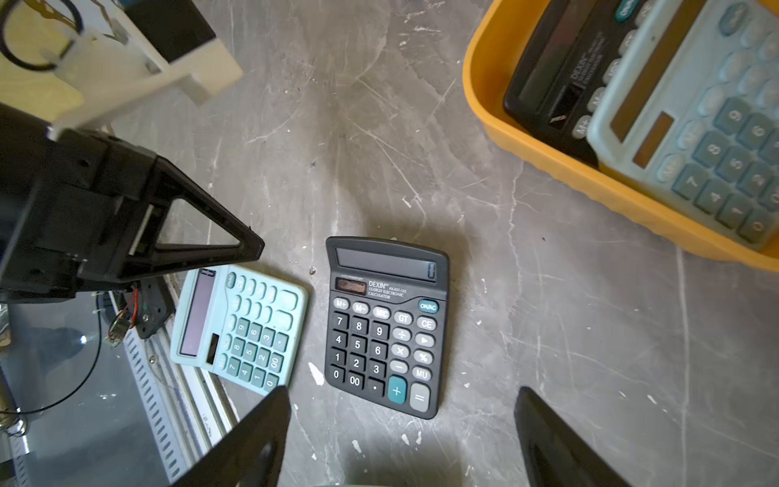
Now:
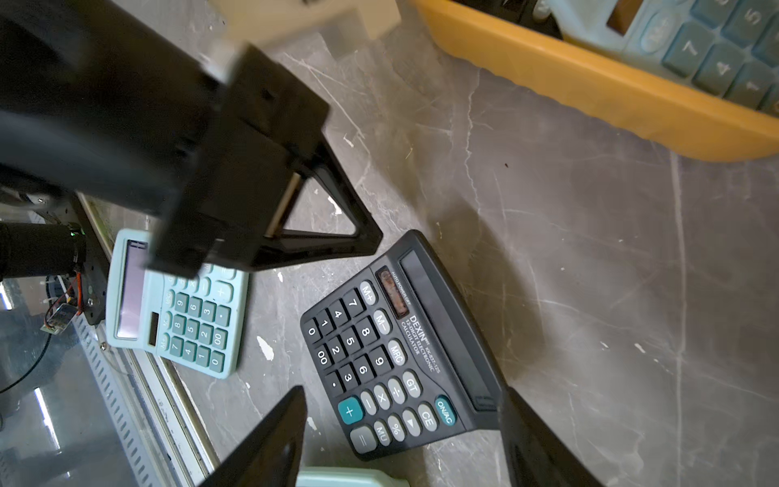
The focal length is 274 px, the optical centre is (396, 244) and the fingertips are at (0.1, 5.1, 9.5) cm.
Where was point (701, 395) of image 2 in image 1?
[701, 443]
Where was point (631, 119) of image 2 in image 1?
[646, 221]
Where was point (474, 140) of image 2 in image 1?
[517, 215]
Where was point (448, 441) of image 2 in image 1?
[485, 470]
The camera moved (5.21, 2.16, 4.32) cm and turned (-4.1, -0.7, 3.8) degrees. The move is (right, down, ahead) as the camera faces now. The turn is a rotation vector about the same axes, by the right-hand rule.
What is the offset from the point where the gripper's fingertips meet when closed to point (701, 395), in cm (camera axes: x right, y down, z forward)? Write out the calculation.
Match in image 1: (701, 443)
Lens distortion: small
With the camera's turn undone = (701, 443) rotated by (4.1, 0.7, -3.8) degrees = (706, 397)
Shift in x = 706 − 701 = 5 px, too small to triangulate
Estimated depth ≈ 15.4 cm
Right of the camera ≈ 17.2 cm
Down from the camera ≈ 8.0 cm
Offset = (right, down, depth) − fingertips = (17.2, 8.0, 15.4) − (0.1, 5.1, 9.5) = (17.1, 2.9, 5.9) cm
Between the fingers? no
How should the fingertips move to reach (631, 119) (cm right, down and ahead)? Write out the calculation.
Match in image 1: (646, 221)
Lens distortion: small, but non-square pixels can throw off triangulation
Estimated depth ≈ 14.0 cm
Right of the camera ≈ 12.0 cm
Down from the camera ≈ -6.0 cm
Offset = (right, down, depth) − fingertips = (12.0, -6.0, 14.0) − (0.1, 5.1, 9.5) = (11.9, -11.1, 4.5) cm
Between the fingers? no
